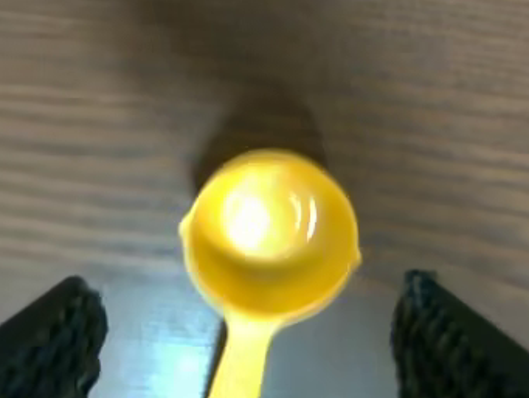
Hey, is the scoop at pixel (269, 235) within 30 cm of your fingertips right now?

yes

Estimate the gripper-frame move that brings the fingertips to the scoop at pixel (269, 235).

0.8 cm to the right, 5.7 cm down, 9.6 cm forward

